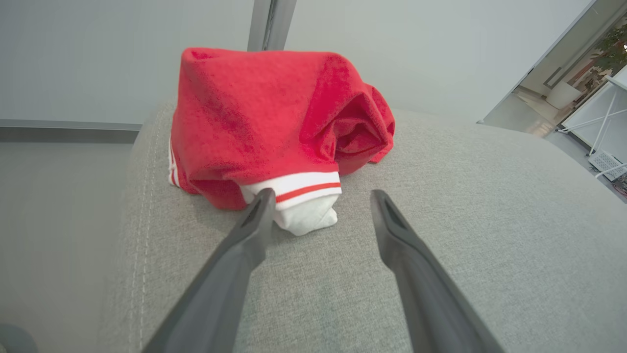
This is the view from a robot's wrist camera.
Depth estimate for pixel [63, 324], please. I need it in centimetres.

34.7 cm

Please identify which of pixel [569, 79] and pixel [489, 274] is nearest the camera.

pixel [489, 274]

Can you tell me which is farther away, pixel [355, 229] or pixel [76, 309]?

pixel [76, 309]

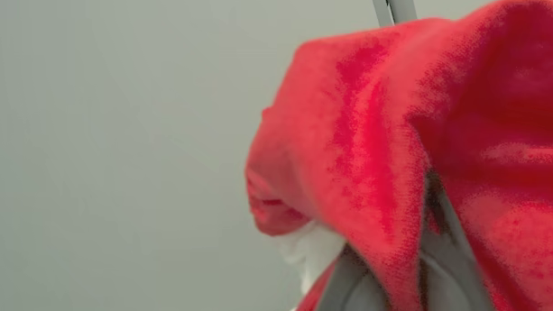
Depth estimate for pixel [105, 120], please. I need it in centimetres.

47.7 cm

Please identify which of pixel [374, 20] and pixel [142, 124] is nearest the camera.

pixel [142, 124]

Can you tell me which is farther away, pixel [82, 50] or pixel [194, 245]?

pixel [194, 245]

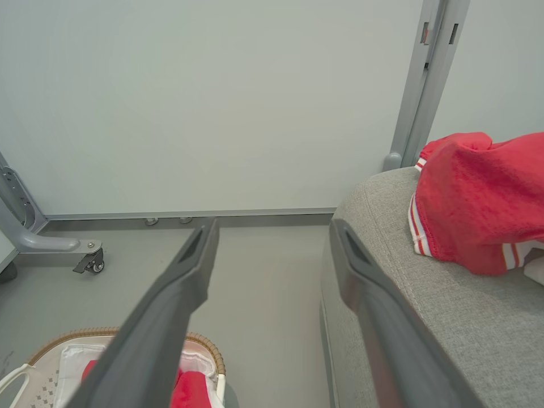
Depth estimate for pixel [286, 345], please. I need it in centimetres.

53.8 cm

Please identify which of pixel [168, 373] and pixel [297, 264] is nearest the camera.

pixel [168, 373]

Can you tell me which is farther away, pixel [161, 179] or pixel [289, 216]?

pixel [289, 216]

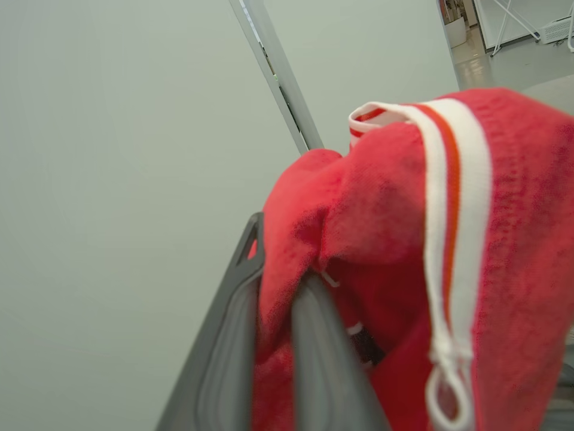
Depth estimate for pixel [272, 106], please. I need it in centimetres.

62.4 cm

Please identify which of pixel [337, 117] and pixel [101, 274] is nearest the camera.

pixel [101, 274]

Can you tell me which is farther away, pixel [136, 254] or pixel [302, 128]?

pixel [302, 128]

